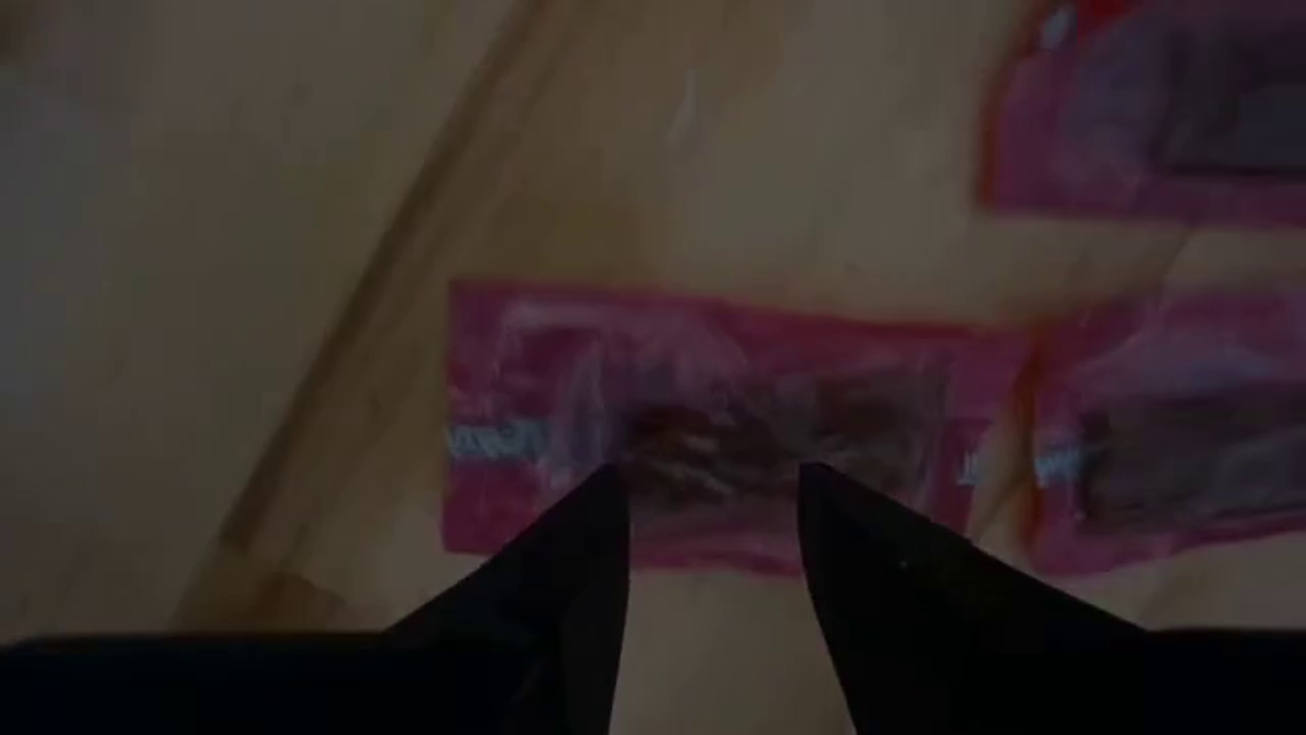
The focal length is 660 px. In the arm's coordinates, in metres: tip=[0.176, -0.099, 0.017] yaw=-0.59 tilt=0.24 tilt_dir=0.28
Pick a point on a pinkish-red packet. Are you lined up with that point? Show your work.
Pinkish-red packet: at (586, 366)
Where the gripper would land: (687, 446)
Gap right in the image ≈ -0.020 m
Gap up in the image ≈ 0.017 m
Image right, in the arm's axes = (cos(yaw), sin(yaw)) = (cos(-0.59), sin(-0.59)) = (0.831, -0.556)
Image up, in the arm's axes = (-sin(yaw), cos(yaw)) = (0.556, 0.831)
Move = gap right × image right + gap up × image up = -0.020 × (0.831, -0.556) + 0.017 × (0.556, 0.831) = (-0.007, 0.025) m
Target = tip + move = (0.176, -0.099) + (-0.007, 0.025) = (0.169, -0.074) m
Length of the move = √((-0.007)² + 0.025²) = 0.026 m
Lined up (within 0.02 m)? 0.026 ≥ 0.02, so no
